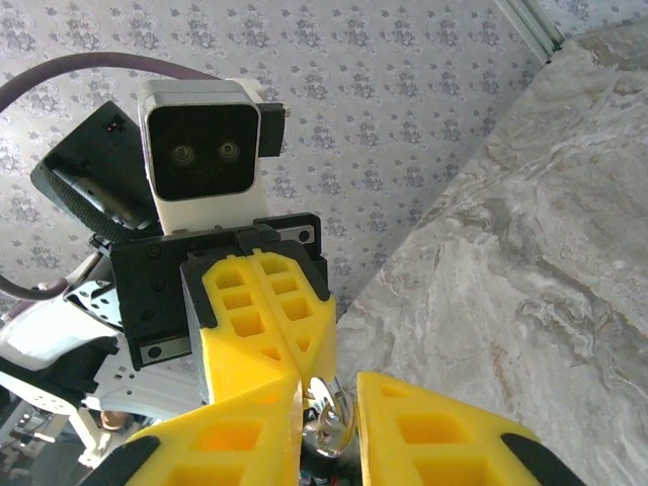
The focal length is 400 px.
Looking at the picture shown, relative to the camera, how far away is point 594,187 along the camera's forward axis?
0.472 m

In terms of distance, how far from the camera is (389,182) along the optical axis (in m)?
0.781

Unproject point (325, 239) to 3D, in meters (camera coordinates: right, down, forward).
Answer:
(0.000, -0.008, 0.786)

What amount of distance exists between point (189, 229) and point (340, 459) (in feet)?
1.548

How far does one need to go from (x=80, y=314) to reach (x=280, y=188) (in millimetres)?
465

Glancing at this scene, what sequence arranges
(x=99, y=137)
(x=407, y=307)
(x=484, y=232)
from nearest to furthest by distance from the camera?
1. (x=99, y=137)
2. (x=484, y=232)
3. (x=407, y=307)

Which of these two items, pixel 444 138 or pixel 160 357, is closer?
pixel 160 357

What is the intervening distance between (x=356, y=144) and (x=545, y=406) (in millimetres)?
523

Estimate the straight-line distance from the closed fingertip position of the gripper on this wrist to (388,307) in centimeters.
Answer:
58.5

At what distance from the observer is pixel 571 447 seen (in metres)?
0.341

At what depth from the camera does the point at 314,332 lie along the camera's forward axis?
0.136 metres

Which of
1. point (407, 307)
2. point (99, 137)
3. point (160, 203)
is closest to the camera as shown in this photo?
point (160, 203)

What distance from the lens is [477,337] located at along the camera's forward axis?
1.593 feet

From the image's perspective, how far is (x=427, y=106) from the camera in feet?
2.468

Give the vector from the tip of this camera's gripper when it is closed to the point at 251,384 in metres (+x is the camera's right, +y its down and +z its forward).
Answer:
(-0.025, 0.010, 0.033)

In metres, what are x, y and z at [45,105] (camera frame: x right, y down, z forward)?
(-0.438, -0.215, 0.612)

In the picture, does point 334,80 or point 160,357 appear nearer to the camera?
point 160,357

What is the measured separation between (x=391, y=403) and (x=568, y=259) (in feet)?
1.499

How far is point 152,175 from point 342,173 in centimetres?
61.2

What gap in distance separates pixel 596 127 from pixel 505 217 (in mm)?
164

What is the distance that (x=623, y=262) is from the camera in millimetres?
396

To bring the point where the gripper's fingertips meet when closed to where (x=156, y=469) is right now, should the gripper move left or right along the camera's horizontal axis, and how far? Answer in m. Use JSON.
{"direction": "left", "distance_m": 0.025}

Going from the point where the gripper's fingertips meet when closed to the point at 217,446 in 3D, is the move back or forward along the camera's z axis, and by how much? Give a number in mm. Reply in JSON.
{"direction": "back", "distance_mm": 20}

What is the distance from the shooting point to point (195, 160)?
16.1cm

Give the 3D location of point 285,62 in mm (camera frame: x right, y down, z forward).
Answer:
(-69, -308, 669)

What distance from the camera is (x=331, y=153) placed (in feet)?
2.415

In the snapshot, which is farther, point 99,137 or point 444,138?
point 444,138
